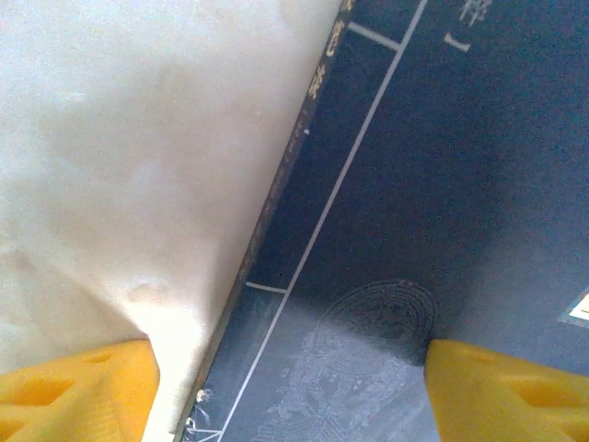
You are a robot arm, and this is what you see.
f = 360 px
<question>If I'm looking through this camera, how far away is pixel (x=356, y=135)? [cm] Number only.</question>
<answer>6.2</answer>
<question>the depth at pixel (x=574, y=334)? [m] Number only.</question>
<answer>0.103</answer>
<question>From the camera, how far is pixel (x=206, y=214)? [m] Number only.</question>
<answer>0.068</answer>
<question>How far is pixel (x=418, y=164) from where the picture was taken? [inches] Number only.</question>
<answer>2.6</answer>
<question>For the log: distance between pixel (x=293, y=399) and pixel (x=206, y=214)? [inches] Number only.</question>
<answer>2.3</answer>
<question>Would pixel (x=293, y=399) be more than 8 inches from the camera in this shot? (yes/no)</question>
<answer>No.</answer>
